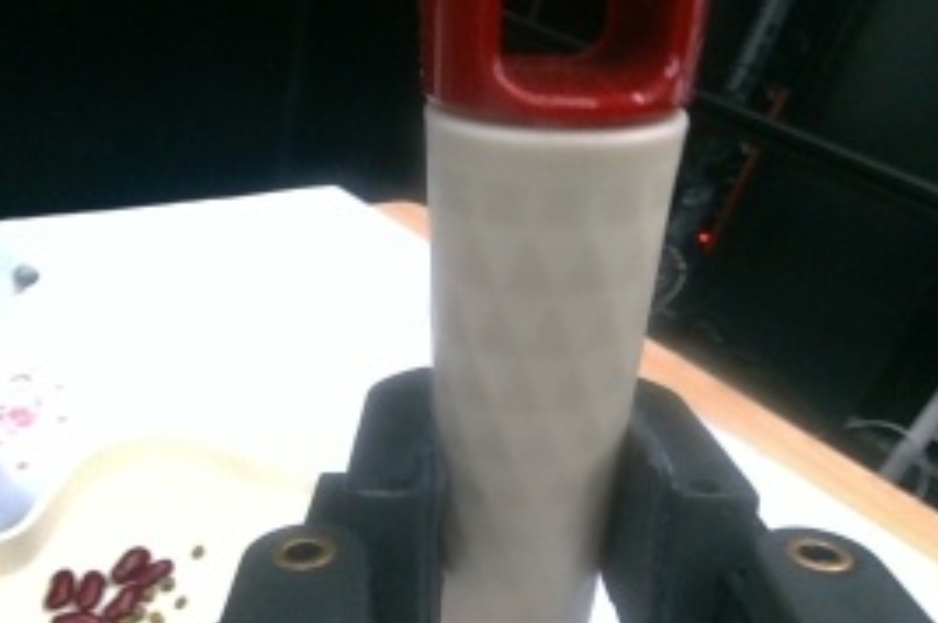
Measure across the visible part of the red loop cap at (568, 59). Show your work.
True span: about 2.4 cm
Edges: (425, 59), (694, 59)
Span in pixels = 694 - 425 = 269 px
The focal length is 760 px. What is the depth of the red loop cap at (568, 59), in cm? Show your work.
Distance = focal length * true span / span in pixels = 760 * 2.4 / 269 = 6.8 cm
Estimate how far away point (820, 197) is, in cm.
166.6
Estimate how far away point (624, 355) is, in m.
0.08
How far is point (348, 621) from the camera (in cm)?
6.2
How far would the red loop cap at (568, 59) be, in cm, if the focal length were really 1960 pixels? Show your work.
Distance = focal length * true span / span in pixels = 1960 * 2.4 / 269 = 17.5 cm
